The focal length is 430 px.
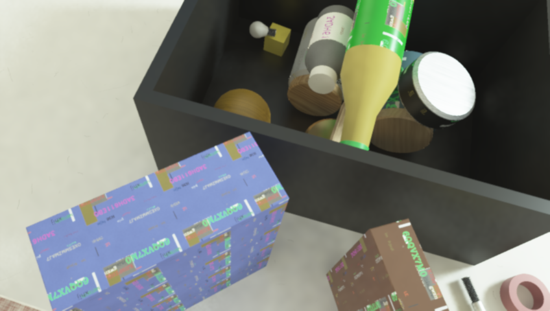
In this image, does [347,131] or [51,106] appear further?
[51,106]

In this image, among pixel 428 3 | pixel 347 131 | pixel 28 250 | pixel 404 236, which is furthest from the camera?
pixel 428 3

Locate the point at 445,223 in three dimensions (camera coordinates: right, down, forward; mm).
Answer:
(175, 69, 438)

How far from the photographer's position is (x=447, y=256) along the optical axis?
0.517m

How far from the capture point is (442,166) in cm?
57.5

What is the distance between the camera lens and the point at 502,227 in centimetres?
41.4

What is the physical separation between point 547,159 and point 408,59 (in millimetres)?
202

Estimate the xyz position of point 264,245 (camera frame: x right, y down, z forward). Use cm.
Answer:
(-1.0, 8.3, 39.4)

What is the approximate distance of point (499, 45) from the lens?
58.2cm

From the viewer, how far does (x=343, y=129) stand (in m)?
0.433

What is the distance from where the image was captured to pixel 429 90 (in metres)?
0.462

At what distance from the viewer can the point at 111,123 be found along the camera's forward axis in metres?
0.562

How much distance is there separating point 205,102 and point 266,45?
0.418ft

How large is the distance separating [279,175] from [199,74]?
7.09 inches

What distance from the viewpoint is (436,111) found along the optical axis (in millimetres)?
458

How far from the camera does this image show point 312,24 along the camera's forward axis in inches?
22.90

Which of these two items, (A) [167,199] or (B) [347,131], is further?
(B) [347,131]

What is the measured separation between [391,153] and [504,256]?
187 mm

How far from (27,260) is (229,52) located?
1.224 feet

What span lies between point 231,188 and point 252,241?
3.00 inches

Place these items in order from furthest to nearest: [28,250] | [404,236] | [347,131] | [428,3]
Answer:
[428,3], [28,250], [347,131], [404,236]

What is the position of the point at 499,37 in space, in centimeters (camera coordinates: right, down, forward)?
(29.9, -15.7, 57.2)

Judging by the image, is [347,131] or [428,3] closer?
[347,131]
